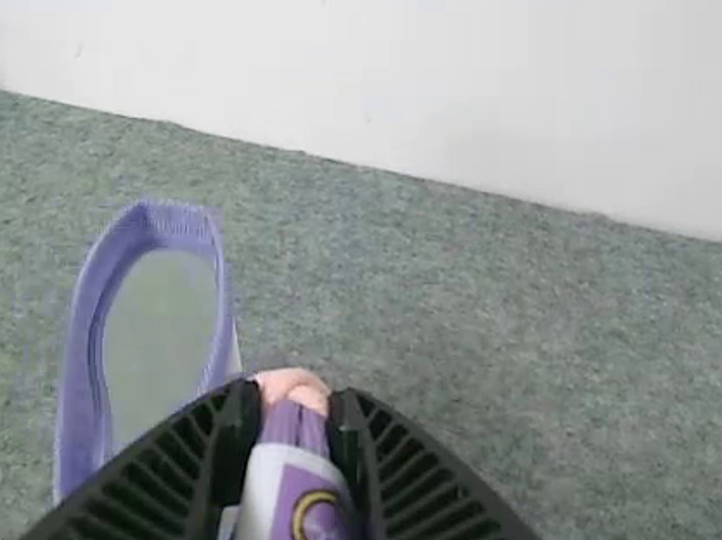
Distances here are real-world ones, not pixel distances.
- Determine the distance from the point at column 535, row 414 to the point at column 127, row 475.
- 0.355 metres.
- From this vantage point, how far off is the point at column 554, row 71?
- 0.465 metres.
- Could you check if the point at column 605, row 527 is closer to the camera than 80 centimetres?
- Yes.
